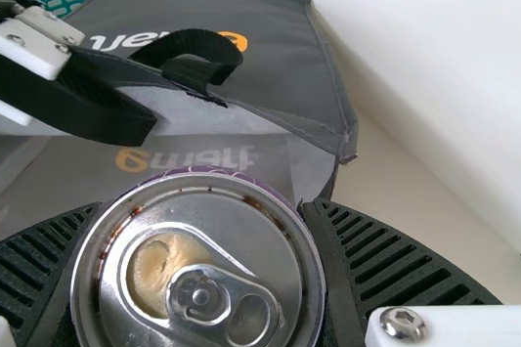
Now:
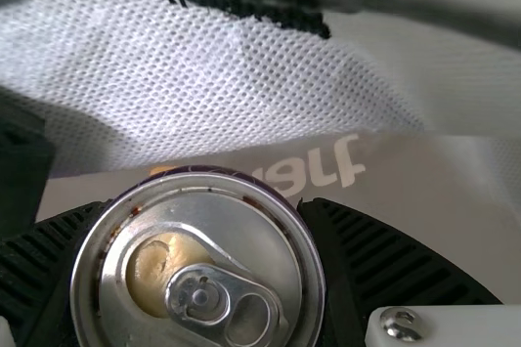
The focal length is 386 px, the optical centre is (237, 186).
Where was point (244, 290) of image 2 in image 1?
moved
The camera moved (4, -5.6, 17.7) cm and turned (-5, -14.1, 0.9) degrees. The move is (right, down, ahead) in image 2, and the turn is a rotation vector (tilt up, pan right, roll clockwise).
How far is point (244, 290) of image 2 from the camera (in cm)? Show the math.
In image 1: it moved, so can't triangulate
Depth ≈ 8.2 cm
